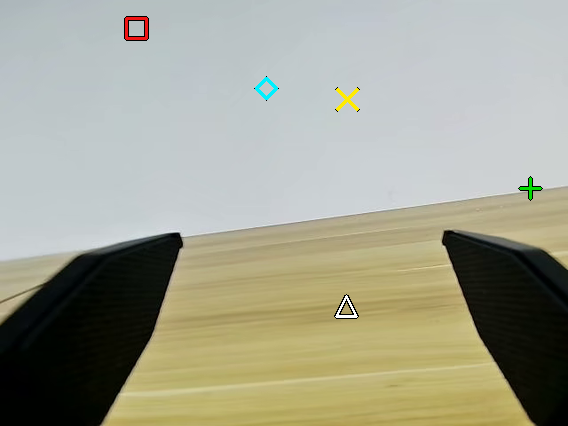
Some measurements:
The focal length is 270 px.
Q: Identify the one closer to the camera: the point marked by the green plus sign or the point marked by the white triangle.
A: The point marked by the white triangle
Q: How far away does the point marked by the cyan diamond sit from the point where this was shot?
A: 55.7 centimetres
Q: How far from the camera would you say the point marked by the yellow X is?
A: 55.5 centimetres
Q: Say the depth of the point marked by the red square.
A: 52.9 centimetres
